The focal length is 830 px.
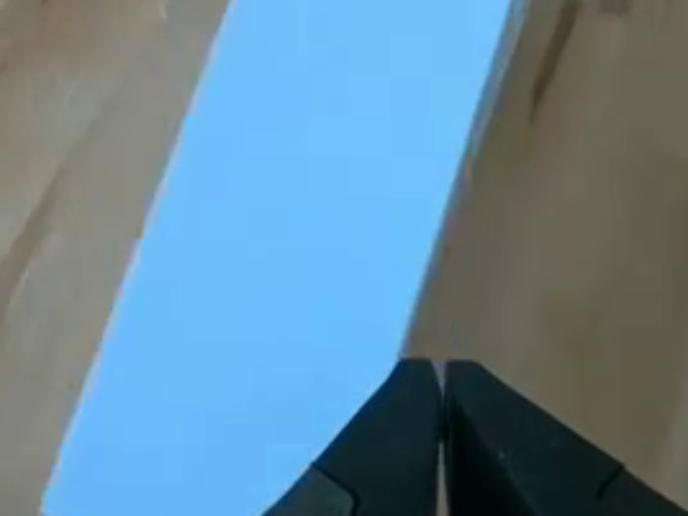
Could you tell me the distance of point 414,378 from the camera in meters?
0.10

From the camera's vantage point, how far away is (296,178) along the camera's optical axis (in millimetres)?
140

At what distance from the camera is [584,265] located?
229 millimetres

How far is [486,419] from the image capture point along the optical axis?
8.5 cm

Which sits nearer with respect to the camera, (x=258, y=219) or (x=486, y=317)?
(x=258, y=219)

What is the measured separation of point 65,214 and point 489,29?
0.13 metres

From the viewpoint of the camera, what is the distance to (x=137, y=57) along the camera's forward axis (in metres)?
0.24

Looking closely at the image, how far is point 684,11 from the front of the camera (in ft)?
0.87

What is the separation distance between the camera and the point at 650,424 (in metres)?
0.21

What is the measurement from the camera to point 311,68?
14.3cm

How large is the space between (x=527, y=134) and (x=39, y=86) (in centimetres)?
14.1

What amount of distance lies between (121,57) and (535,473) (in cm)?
20.5

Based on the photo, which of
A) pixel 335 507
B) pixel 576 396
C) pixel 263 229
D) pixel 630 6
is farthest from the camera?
pixel 630 6

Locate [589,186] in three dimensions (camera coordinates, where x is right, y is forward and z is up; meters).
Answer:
(0.071, 0.238, 0.021)

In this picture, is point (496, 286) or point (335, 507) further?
point (496, 286)

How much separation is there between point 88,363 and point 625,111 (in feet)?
0.56

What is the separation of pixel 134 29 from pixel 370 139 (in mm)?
136

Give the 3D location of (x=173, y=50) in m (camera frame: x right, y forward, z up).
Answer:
(-0.050, 0.246, 0.061)

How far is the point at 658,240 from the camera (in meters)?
0.23

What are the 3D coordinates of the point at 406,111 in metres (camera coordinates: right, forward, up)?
(0.011, 0.140, 0.025)

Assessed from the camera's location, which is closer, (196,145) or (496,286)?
(196,145)

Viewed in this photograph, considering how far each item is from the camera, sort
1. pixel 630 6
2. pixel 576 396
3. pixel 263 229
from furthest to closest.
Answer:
pixel 630 6
pixel 576 396
pixel 263 229

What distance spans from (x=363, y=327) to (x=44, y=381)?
0.346ft
